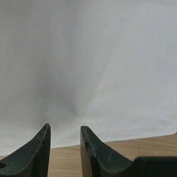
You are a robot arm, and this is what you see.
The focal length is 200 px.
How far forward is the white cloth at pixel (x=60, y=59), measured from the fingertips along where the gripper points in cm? 2.8
